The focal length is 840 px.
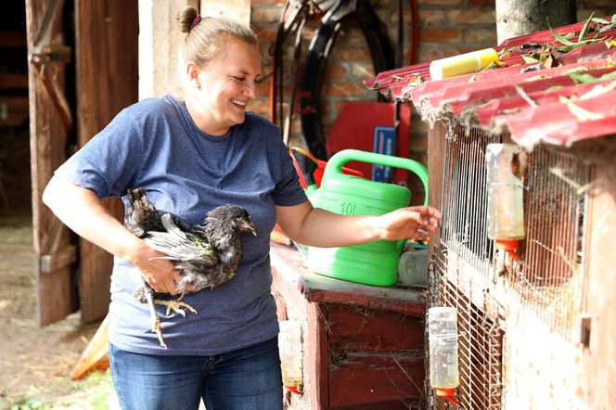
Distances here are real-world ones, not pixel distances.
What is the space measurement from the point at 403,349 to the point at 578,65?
1286 mm

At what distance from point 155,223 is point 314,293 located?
0.74 metres

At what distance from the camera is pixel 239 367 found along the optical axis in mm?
2375

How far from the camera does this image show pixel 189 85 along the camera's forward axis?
238cm

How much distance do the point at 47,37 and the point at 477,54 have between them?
3680 mm

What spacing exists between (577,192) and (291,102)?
3.13 metres

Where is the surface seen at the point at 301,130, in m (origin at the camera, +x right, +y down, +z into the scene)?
(-0.04, -0.42, 4.78)

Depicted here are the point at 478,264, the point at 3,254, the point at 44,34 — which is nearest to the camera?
the point at 478,264

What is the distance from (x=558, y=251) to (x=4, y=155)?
33.2ft

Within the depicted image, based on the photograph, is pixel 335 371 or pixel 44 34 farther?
pixel 44 34

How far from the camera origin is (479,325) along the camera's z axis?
2172 mm

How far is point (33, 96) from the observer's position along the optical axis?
534 centimetres

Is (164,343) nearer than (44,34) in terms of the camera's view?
Yes

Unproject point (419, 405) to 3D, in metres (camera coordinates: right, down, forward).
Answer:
(0.39, 0.70, 2.92)

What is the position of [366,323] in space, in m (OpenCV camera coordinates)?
(0.20, 0.41, 2.90)

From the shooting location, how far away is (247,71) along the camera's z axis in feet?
7.66

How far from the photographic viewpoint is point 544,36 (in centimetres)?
271

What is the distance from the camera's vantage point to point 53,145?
548cm

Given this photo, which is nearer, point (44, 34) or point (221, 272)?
point (221, 272)

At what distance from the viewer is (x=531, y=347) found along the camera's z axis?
187 cm

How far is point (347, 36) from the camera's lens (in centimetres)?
479

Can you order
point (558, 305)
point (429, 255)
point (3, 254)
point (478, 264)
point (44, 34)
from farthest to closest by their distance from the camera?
point (3, 254), point (44, 34), point (429, 255), point (478, 264), point (558, 305)

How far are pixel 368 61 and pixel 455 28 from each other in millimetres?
522
